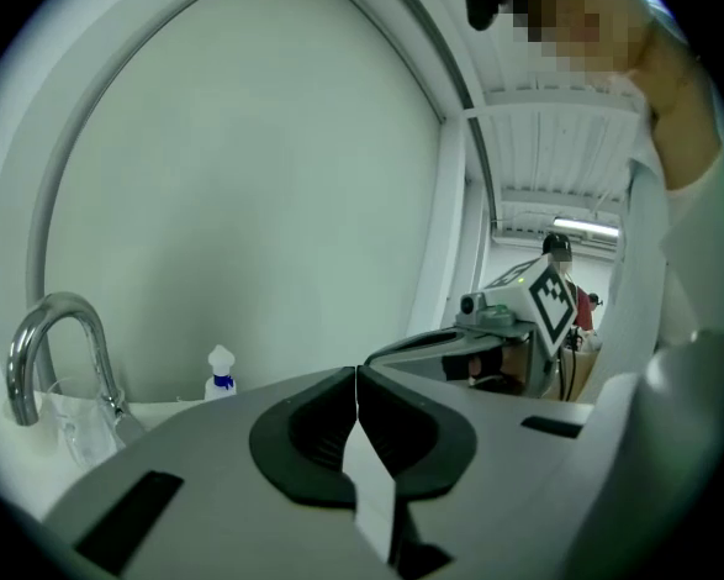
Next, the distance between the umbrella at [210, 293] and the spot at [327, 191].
no umbrella visible
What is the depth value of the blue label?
about 8.4 in
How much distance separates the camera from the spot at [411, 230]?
about 38.9 in
